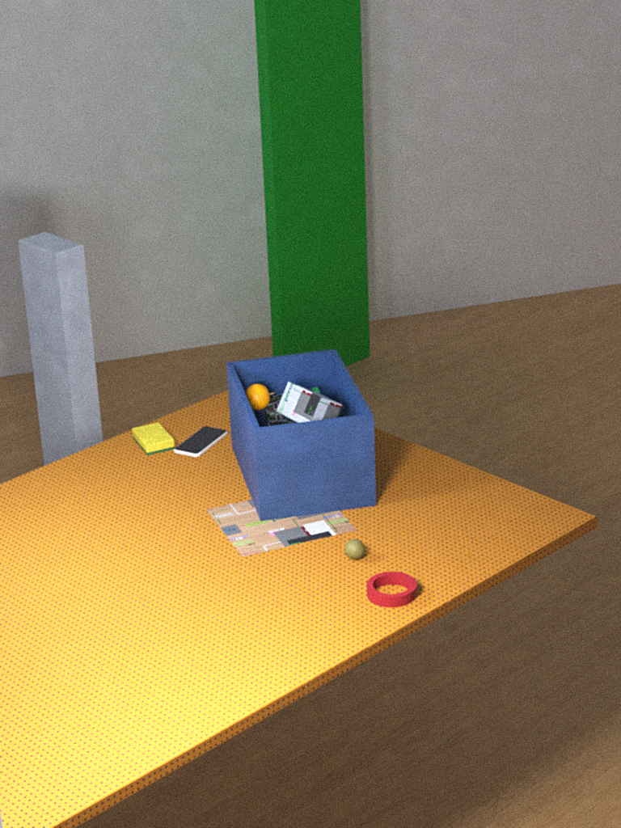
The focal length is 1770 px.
1. the camera and the ball near (x=354, y=549) less than 20 feet apart?
A) Yes
B) No
A)
2. Camera distance of the spot at pixel (x=348, y=361)?
A) 43.6 feet
B) 184.5 feet
C) 21.2 feet
D) 89.6 feet
C)
3. Please tell me the depth of the phone near (x=200, y=441) as seen from the camera.
A) 38.5 feet
B) 13.9 feet
C) 27.4 feet
D) 19.5 feet
B)
4. Assess if the spot at pixel (x=337, y=399) is at a larger distance from the camera than the spot at pixel (x=383, y=579).
A) Yes
B) No
A)
5. Compare the spot at pixel (x=247, y=442) with the spot at pixel (x=559, y=60): which one is closer to the camera?
A) the spot at pixel (x=247, y=442)
B) the spot at pixel (x=559, y=60)
A)
6. Estimate depth: the spot at pixel (x=61, y=136).
A) 43.4 feet
B) 197.0 feet
C) 92.4 feet
D) 20.4 feet
D)
7. Distance from the ball near (x=354, y=549) to the phone near (x=200, y=441)?
A) 2.2 feet
B) 1.2 feet
A)
8. Let me know the depth of the box near (x=307, y=404).
A) 51.9 feet
B) 25.8 feet
C) 12.9 feet
C)
